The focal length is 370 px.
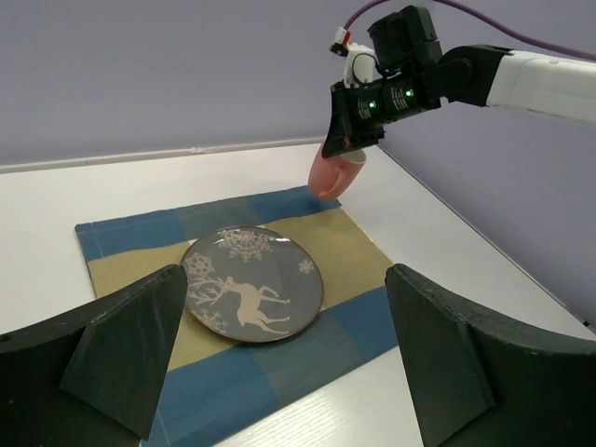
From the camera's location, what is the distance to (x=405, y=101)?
45.0 centimetres

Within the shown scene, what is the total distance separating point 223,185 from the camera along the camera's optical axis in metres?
0.697

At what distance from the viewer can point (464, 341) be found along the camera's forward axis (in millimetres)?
81

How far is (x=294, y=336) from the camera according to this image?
1.617ft

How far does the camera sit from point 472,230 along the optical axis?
81.7cm

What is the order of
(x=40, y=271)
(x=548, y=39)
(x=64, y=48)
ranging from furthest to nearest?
1. (x=548, y=39)
2. (x=64, y=48)
3. (x=40, y=271)

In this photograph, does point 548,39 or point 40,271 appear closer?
point 40,271

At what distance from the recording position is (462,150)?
34.31 inches

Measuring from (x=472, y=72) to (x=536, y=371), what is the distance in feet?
1.335

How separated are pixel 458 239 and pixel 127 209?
64.8cm

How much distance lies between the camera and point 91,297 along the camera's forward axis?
18.11 inches

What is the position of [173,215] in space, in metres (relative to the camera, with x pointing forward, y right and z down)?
(0.603, -0.211, -0.022)

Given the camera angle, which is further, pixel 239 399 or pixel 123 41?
pixel 123 41

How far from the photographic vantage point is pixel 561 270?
2.442ft

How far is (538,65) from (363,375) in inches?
15.93

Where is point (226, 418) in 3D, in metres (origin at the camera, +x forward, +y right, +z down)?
(0.395, -0.081, 0.207)

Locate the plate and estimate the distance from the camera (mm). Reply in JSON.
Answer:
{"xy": [251, 284], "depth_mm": 537}

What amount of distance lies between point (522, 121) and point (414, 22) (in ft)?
1.531
